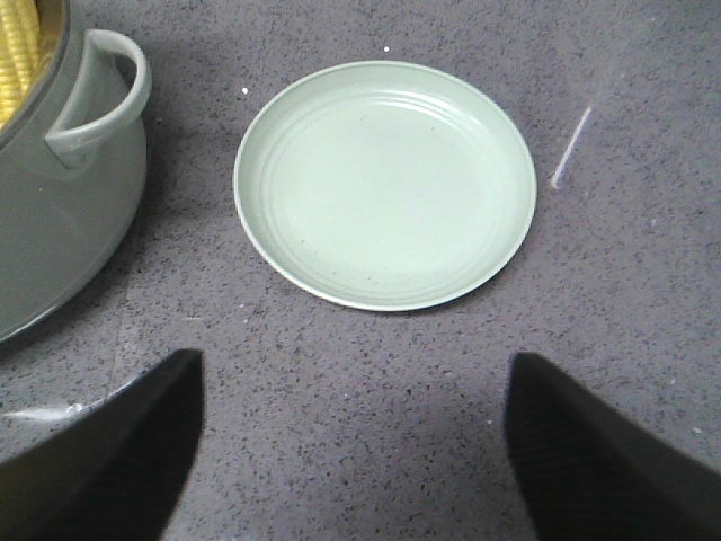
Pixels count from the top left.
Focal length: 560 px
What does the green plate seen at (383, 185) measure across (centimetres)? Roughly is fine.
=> The span of the green plate seen at (383, 185) from edge to edge is 20 centimeters.
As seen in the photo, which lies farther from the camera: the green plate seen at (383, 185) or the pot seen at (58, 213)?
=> Comparing the pot seen at (58, 213) and the green plate seen at (383, 185), the more distant object is the green plate.
